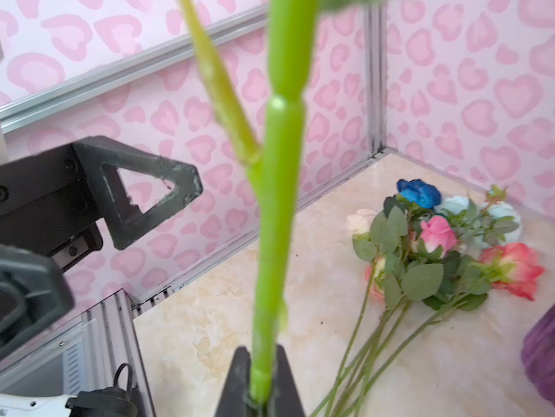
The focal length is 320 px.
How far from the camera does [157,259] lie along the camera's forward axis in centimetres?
70.0

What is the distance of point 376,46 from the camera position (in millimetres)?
730

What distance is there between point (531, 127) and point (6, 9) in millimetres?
842

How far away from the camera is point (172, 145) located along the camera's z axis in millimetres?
603

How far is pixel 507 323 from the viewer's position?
19.48 inches

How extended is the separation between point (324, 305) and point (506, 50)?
50.9 centimetres

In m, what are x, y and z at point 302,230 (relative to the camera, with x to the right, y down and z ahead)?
(0.051, 0.043, 0.703)

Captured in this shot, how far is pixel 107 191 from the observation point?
0.588ft

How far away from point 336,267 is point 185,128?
384 millimetres

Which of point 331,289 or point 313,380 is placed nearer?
point 313,380

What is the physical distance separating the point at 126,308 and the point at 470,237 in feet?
2.138

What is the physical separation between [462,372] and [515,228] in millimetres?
250

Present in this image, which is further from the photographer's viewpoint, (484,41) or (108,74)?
(484,41)

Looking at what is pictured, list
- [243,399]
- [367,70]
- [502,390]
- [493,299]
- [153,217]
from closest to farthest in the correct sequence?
1. [243,399]
2. [153,217]
3. [502,390]
4. [493,299]
5. [367,70]

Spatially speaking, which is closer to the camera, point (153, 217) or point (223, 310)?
point (153, 217)

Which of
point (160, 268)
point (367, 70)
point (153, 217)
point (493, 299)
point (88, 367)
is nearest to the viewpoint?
point (153, 217)

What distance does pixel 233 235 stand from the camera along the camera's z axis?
78.8cm

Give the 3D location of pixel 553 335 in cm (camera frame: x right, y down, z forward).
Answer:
(30.1, 12.8, 38.0)

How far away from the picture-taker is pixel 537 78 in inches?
21.00

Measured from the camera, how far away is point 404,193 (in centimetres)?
57.8

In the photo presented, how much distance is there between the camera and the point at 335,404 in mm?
451

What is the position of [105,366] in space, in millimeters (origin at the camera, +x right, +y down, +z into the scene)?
(-303, 257, 558)

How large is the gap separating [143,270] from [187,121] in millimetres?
324
